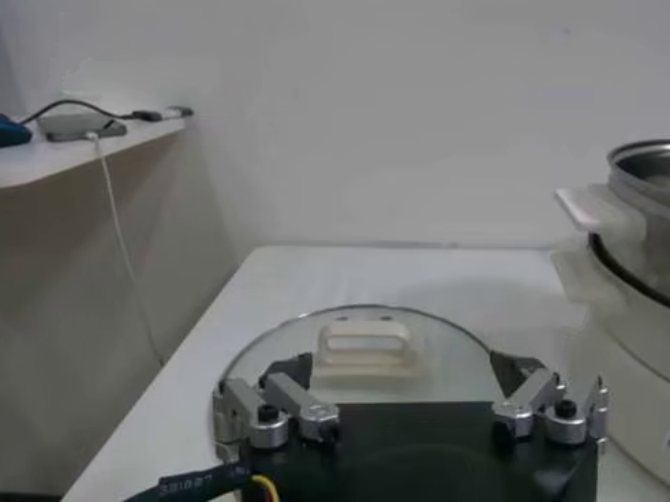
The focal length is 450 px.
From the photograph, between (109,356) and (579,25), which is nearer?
(579,25)

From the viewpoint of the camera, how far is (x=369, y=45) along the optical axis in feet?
2.08

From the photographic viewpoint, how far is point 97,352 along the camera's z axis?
0.93 meters

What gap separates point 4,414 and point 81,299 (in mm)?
388

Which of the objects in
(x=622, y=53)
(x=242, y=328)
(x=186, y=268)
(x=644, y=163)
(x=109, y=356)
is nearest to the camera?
(x=644, y=163)

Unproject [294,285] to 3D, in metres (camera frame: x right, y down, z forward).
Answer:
(-0.055, 0.048, 0.633)

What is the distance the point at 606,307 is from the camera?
0.31m

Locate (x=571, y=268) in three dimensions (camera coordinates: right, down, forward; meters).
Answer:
(0.195, 0.014, 0.355)

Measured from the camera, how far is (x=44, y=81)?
733 millimetres

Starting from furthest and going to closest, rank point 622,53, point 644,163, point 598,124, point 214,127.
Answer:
point 214,127, point 598,124, point 622,53, point 644,163

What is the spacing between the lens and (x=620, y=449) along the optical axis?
0.34 metres

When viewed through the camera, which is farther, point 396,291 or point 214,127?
point 214,127

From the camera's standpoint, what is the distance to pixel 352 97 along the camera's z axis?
664 mm

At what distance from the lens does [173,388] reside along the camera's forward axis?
452mm

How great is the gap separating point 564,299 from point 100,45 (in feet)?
2.46

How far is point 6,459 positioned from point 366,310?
3.401 feet

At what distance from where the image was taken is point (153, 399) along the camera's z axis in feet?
1.44

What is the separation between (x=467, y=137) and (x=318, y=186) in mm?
241

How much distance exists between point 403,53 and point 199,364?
0.48 metres

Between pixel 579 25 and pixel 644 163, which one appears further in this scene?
pixel 579 25

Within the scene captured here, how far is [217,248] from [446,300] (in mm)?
415

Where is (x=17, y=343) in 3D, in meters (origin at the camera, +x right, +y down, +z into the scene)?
(-0.632, 0.184, 0.949)

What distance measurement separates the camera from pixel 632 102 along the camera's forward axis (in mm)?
601
